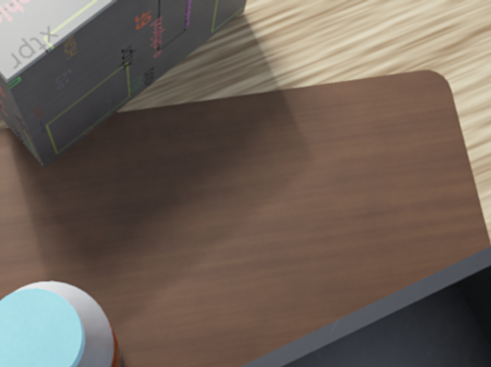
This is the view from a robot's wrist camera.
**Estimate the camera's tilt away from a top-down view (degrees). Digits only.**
18

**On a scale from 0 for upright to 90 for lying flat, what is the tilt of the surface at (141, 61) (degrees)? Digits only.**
0

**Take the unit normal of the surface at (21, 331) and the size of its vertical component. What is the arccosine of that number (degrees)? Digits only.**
0

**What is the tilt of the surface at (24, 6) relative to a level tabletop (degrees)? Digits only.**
0

